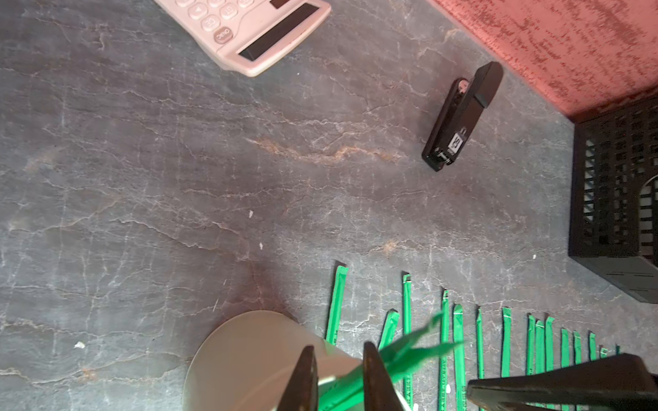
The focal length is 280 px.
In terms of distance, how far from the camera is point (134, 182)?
0.23m

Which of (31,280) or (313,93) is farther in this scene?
(313,93)

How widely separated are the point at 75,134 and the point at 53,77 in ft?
0.14

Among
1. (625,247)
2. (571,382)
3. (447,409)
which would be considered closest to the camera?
(571,382)

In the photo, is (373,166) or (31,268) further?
(373,166)

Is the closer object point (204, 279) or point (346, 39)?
point (204, 279)

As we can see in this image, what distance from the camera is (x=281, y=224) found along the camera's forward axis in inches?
10.83

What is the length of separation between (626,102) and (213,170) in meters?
0.71

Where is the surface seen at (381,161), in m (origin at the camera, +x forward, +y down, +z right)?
(0.334, -0.049, 0.062)

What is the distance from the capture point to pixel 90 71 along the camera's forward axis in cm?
22.8

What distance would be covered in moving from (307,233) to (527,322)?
355mm

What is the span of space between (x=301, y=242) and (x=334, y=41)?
0.727 ft

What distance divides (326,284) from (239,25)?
0.790ft

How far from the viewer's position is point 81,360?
206 mm

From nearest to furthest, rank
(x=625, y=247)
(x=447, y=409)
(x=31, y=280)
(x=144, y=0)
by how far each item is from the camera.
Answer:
(x=31, y=280) → (x=144, y=0) → (x=447, y=409) → (x=625, y=247)

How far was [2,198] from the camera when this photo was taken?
200 mm

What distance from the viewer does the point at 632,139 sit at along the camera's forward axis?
0.45 m

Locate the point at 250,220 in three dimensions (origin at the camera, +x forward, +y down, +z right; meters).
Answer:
(0.264, 0.013, -0.071)

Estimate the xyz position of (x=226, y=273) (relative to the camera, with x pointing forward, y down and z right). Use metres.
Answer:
(0.250, 0.054, -0.087)

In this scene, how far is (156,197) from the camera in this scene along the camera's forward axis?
0.24 m

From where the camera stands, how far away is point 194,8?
245 mm

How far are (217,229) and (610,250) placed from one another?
1.831 ft

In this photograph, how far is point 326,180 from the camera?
11.84 inches
